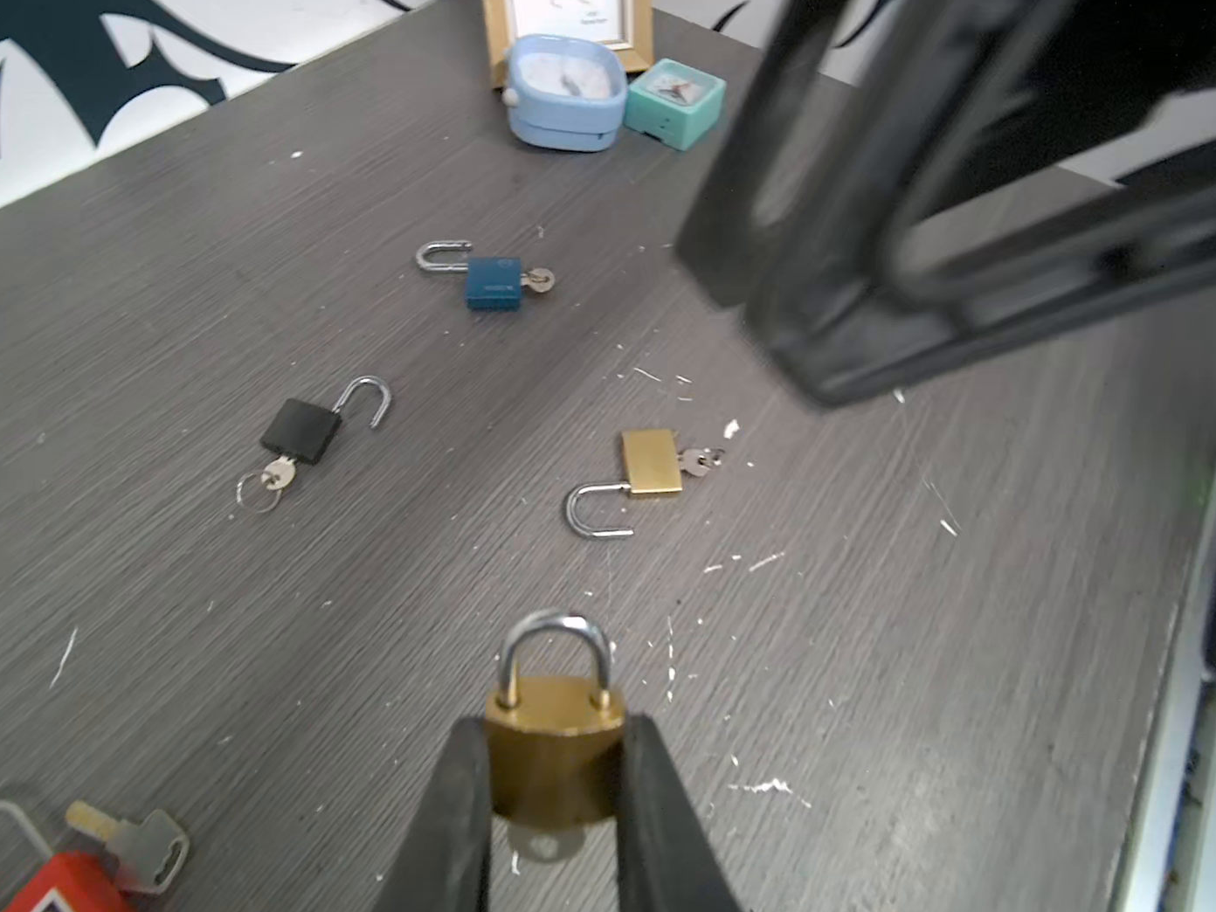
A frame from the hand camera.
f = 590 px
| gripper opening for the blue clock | 9.1 centimetres |
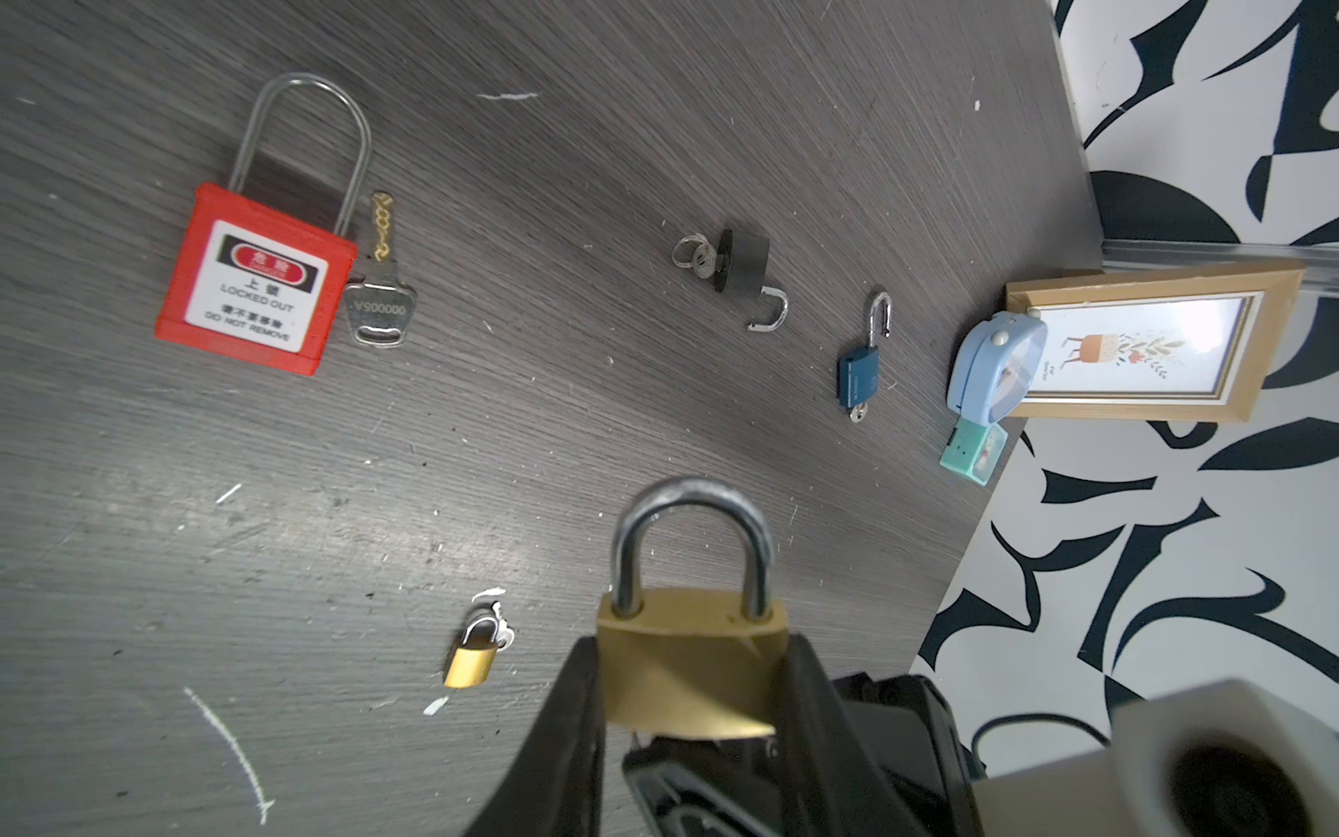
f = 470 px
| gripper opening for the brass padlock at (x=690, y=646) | 3.4 centimetres |
